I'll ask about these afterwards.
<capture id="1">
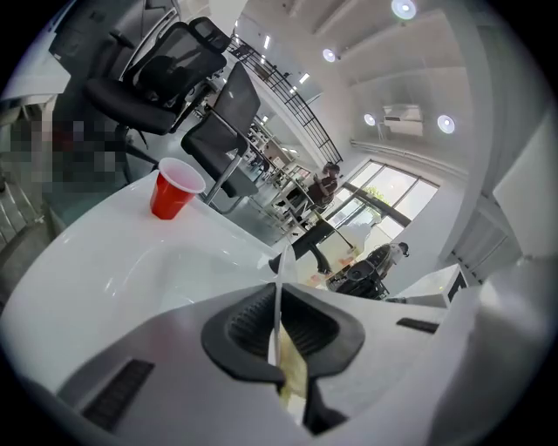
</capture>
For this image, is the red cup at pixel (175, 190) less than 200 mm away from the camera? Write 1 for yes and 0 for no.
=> 1
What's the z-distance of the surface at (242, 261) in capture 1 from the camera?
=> 264 mm.
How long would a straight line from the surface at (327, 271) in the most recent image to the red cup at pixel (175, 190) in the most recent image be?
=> 284 mm.
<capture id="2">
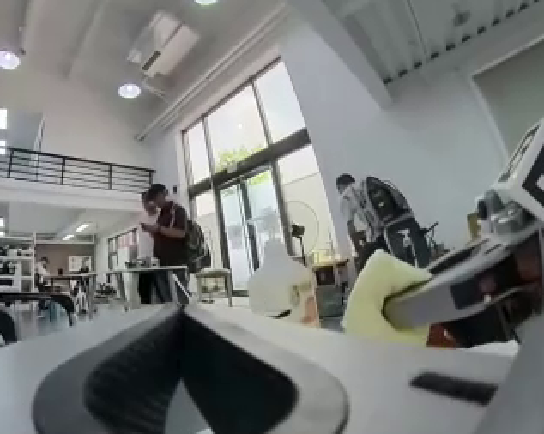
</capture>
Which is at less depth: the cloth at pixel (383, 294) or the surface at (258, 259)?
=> The cloth at pixel (383, 294).
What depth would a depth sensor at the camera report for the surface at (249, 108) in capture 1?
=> 800 mm.
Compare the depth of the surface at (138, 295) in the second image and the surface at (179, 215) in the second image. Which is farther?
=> The surface at (179, 215) in the second image.
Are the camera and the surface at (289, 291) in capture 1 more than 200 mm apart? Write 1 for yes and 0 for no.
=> 0
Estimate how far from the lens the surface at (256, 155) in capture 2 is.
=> 4938 mm.
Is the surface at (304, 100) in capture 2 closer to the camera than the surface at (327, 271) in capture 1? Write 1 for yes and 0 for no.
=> 0
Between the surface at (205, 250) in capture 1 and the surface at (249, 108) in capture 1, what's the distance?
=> 1074 mm.
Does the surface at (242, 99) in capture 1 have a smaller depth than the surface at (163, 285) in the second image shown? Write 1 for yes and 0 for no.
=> 1
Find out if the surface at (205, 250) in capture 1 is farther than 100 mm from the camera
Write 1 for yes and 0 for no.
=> 1
